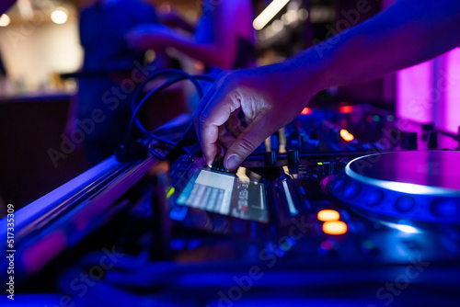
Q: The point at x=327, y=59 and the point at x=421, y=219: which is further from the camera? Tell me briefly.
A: The farther one is the point at x=327, y=59.
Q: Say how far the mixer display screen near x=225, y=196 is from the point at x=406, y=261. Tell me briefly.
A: It comes to 0.239 m.
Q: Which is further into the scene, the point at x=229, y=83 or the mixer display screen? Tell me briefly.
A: The point at x=229, y=83, it's more distant.
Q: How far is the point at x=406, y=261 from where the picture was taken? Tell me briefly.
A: 0.526 m or so.
